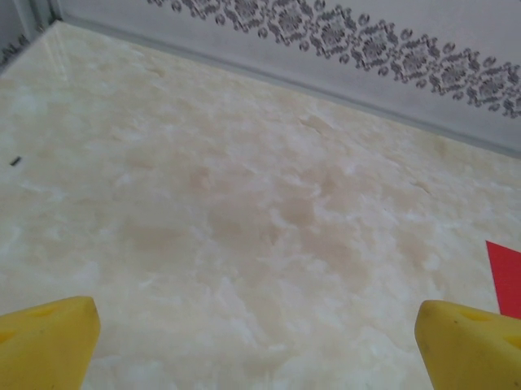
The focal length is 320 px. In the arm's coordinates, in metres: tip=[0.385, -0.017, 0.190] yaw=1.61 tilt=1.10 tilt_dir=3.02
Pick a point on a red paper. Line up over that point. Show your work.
Red paper: at (505, 260)
Where the gripper would land: (188, 378)
Error right in the picture ≈ 0.345 m
Error up in the picture ≈ 0.128 m
Picture right, in the arm's axes = (cos(yaw), sin(yaw)) = (cos(1.61), sin(1.61)) = (-0.039, 0.999)
Picture up, in the arm's axes = (-sin(yaw), cos(yaw)) = (-0.999, -0.039)
Move = error right × picture right + error up × picture up = 0.345 × (-0.039, 0.999) + 0.128 × (-0.999, -0.039) = (-0.141, 0.340) m
Target = tip + move = (0.385, -0.017) + (-0.141, 0.340) = (0.244, 0.323) m
Length of the move = √((-0.141)² + 0.340²) = 0.368 m
Lined up before the move (within 0.02 m)? 0.368 ≥ 0.02, so no
